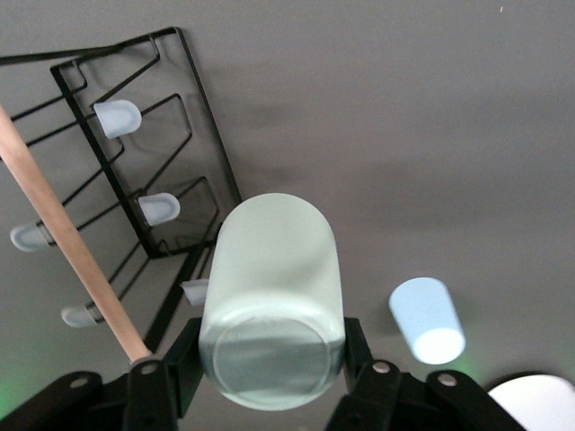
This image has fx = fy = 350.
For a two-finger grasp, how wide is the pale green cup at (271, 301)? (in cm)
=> 5.7
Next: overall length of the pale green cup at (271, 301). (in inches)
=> 4.2
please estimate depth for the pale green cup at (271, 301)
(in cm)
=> 12.6
